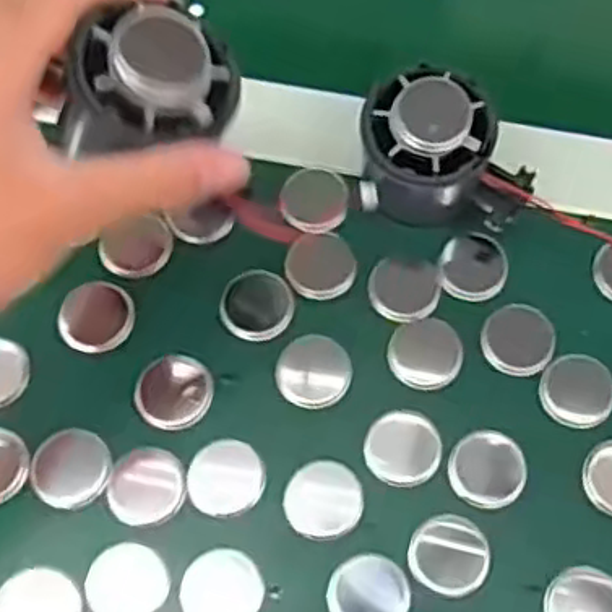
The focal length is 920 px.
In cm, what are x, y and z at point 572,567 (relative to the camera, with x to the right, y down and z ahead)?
(10.4, 10.2, 35.1)

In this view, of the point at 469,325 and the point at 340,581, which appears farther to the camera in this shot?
the point at 469,325

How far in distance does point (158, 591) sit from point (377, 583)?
3.29 inches

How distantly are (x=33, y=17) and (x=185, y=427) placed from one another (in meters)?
0.171

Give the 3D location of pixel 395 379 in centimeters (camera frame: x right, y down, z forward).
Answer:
(3.7, 3.0, 38.1)

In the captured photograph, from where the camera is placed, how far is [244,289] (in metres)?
0.399

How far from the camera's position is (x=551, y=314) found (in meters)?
0.391

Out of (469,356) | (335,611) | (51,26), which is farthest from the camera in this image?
(469,356)

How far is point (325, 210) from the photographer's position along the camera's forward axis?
411 millimetres

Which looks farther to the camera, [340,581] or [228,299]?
[228,299]

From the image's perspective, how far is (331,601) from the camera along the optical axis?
13.80 inches

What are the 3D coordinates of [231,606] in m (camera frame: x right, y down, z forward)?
(-0.028, 0.114, 0.351)

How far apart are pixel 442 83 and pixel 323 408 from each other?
0.463ft

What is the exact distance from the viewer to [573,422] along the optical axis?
0.372m

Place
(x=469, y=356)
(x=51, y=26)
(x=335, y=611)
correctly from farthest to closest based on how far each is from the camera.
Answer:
(x=469, y=356)
(x=335, y=611)
(x=51, y=26)

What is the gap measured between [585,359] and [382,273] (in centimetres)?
9.4

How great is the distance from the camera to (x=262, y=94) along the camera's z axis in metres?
0.428

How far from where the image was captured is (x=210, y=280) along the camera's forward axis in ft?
1.318

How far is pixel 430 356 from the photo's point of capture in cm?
38.4

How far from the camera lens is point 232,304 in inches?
15.65

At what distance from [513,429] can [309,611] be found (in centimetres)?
10.9

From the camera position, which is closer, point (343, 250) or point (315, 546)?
point (315, 546)

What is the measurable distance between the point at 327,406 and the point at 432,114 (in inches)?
4.96
